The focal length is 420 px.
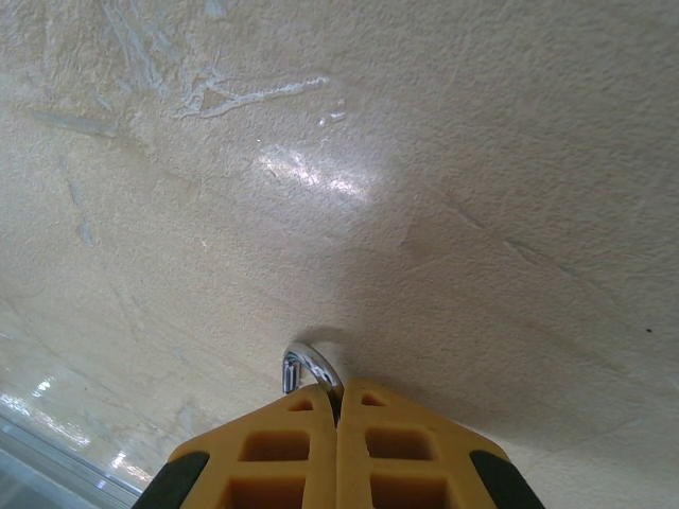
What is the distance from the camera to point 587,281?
0.203ft

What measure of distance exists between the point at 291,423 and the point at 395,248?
0.036 metres

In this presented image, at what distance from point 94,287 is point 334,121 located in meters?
0.098

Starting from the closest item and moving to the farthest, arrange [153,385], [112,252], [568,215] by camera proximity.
[568,215], [112,252], [153,385]

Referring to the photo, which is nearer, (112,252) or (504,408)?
(504,408)

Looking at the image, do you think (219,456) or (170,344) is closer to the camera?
(219,456)

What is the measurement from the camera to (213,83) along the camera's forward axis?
0.228 ft

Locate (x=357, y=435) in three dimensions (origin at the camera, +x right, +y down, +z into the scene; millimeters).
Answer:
(3, 30, 69)

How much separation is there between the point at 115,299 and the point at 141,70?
0.242 feet

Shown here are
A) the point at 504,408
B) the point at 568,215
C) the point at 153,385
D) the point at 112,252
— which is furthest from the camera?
the point at 153,385

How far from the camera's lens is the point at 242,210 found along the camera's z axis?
82mm

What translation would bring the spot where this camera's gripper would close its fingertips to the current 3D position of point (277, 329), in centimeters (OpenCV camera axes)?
(-1.5, -1.6, 0.5)

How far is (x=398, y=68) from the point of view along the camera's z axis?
0.185 feet

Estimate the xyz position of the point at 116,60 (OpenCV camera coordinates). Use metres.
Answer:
(-0.040, -0.035, 0.075)

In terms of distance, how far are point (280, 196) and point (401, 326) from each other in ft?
0.112

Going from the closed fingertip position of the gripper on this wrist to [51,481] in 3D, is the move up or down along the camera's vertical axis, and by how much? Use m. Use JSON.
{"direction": "down", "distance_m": 0.133}

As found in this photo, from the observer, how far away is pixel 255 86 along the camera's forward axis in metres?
0.067

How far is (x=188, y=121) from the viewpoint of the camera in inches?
2.99

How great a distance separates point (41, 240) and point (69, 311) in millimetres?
30

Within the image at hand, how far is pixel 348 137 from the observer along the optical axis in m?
0.065

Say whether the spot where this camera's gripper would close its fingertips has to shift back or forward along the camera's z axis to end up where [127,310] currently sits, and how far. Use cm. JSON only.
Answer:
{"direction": "forward", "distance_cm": 2.9}

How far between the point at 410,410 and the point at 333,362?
0.080ft

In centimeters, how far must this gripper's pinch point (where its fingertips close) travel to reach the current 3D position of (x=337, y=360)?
0.9

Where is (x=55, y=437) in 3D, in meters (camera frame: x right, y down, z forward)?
(-0.161, 0.106, 0.238)

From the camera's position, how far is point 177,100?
0.074 metres

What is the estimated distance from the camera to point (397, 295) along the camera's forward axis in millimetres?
78

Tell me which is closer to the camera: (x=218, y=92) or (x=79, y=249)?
(x=218, y=92)
